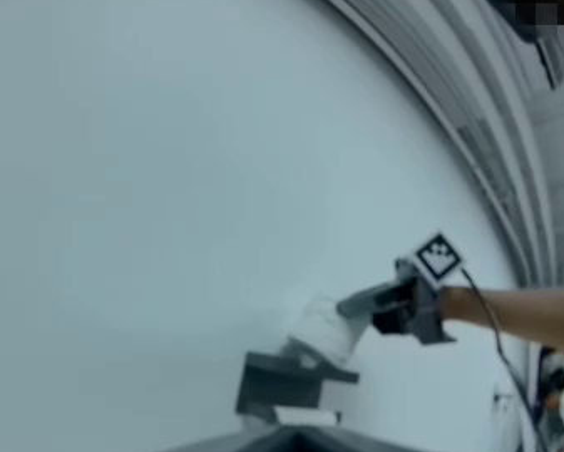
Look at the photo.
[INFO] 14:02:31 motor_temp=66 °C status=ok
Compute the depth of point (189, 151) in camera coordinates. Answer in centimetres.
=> Around 42.4 centimetres.
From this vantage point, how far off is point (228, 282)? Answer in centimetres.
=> Around 37.6 centimetres.
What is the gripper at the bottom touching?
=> It isn't clear whether the gripper at the bottom edge is touching anything.
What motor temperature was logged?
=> 66 °C
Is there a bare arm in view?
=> Yes, a bare arm reaches in from the right.
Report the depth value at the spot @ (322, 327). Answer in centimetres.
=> Around 33.9 centimetres.
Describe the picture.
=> A bare arm reaches in from the right with a dark handheld device bearing a square black-and-white marker, near a white object and a dark angular piece in front of a large pale surface.
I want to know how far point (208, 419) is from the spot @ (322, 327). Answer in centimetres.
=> Around 21.3 centimetres.
